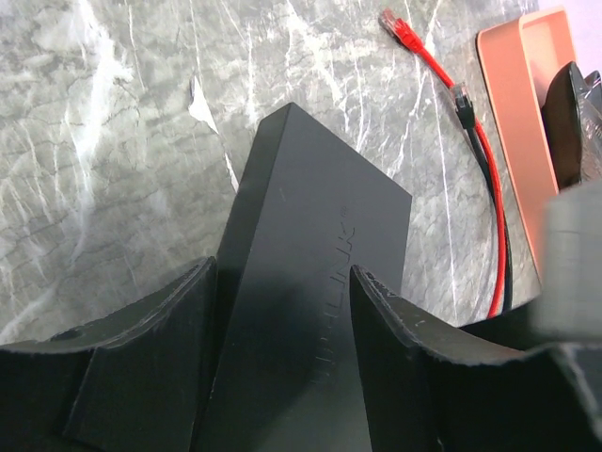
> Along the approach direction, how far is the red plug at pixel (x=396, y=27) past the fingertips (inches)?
8.2 in.
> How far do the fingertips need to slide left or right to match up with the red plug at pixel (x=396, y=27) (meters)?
0.075 m to the right.
